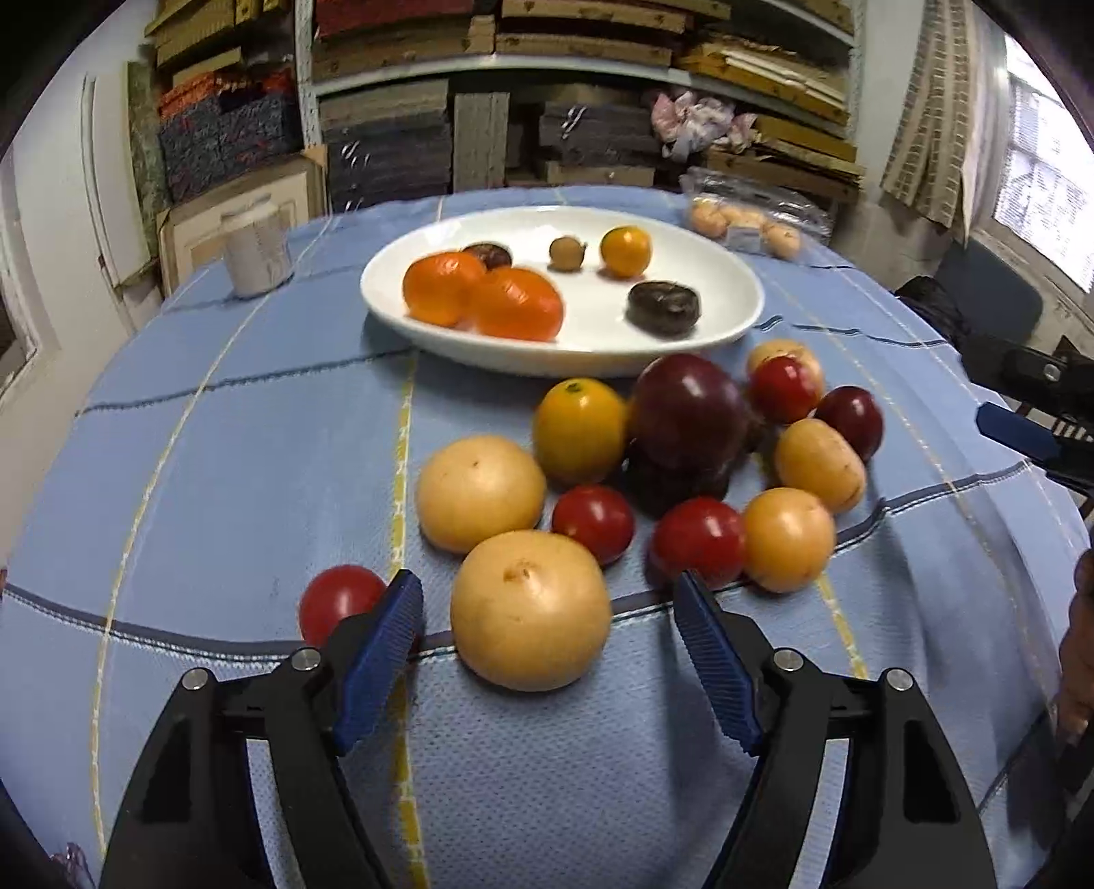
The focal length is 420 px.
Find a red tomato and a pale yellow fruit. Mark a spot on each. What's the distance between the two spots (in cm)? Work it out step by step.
Red tomato: at (590, 513), depth ~ 13.0 cm
Pale yellow fruit: at (530, 593), depth ~ 9.8 cm
Gap in the image plane ~ 2.4 cm
Depth gap = 13.0 - 9.8 = 3.2 cm
Total distance = sqrt(gap in the image plane**2 + depth gap**2) = sqrt(2.4**2 + 3.2**2) = 4.0 cm
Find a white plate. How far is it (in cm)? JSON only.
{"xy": [571, 353], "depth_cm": 16.0}
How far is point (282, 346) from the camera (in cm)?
23.4
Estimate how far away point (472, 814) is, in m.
0.09
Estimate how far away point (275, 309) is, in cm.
27.6
